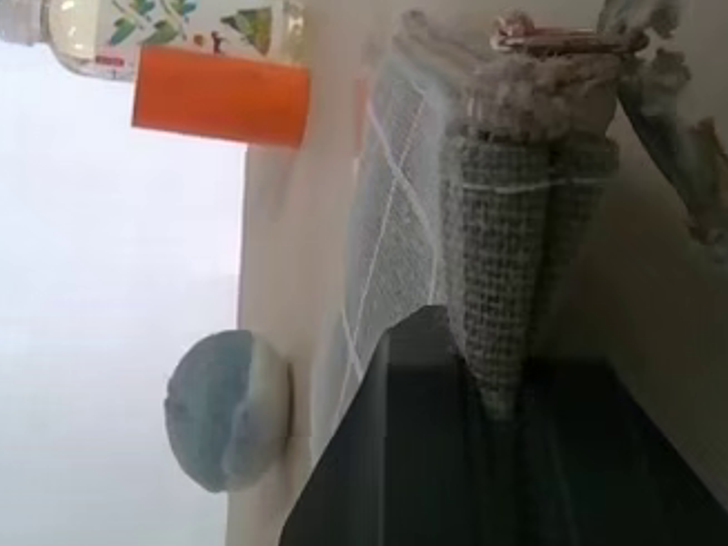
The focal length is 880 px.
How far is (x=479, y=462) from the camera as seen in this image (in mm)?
70

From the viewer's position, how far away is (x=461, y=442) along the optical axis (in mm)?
69

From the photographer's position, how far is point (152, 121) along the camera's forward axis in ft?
1.654

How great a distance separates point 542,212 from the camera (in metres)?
0.067

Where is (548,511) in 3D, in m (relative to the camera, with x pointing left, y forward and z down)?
(-0.014, 0.066, 0.018)

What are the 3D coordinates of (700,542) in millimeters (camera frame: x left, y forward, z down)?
(-25, 64, 20)

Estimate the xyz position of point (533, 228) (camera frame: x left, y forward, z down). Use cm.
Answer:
(-1.3, 6.7, -0.3)

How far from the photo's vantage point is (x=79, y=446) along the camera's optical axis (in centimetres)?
86.1

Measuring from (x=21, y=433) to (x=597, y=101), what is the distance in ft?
2.878

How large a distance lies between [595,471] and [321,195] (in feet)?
1.215

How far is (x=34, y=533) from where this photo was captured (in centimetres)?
84.4

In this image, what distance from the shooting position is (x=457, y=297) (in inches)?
2.89

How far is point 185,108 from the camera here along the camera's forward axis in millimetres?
500

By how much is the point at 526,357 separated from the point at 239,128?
17.89 inches

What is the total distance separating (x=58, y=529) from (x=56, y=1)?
0.535 m

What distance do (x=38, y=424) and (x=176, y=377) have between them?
1.452 feet

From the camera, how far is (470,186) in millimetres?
67

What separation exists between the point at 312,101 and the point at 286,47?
0.065 m
